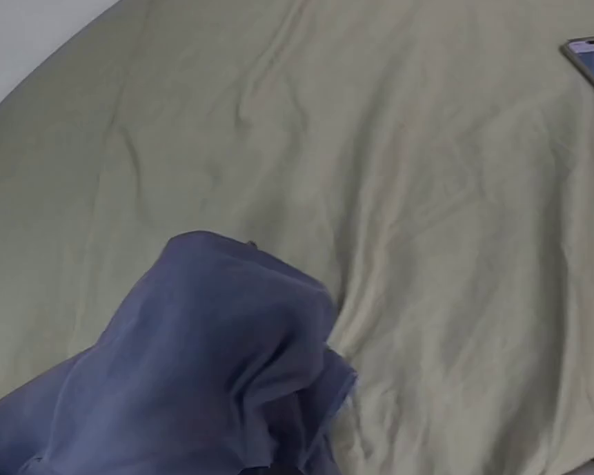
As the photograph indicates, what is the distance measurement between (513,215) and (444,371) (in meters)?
0.103

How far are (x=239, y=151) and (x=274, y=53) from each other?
144 mm

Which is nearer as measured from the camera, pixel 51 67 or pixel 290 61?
pixel 290 61

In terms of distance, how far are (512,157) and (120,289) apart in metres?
0.303

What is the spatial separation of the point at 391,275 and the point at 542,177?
4.71 inches

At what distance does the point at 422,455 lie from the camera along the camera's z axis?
0.539ft

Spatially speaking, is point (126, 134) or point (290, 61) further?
point (126, 134)

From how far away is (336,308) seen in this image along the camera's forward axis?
0.220 meters

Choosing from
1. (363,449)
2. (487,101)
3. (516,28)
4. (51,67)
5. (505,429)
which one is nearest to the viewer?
(505,429)

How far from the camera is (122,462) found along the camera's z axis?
16.4 centimetres

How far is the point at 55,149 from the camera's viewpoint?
1.600ft

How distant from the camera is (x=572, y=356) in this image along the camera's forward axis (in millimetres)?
158

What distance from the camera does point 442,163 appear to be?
251mm

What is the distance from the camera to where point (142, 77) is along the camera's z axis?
487 millimetres

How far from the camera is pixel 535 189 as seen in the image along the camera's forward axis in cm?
21.8

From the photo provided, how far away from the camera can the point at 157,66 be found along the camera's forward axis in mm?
487

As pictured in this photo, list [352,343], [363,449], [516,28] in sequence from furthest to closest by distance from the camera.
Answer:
[516,28] → [352,343] → [363,449]

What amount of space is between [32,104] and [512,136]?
851 mm

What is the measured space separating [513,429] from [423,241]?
115 millimetres

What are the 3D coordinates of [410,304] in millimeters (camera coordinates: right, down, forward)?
(62, 35, 208)

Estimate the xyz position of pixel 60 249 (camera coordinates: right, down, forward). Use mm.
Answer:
(-239, 4, 352)

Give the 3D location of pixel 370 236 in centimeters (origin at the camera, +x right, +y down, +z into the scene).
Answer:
(4.5, -0.1, 23.9)

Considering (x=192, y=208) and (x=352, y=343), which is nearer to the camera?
(x=352, y=343)
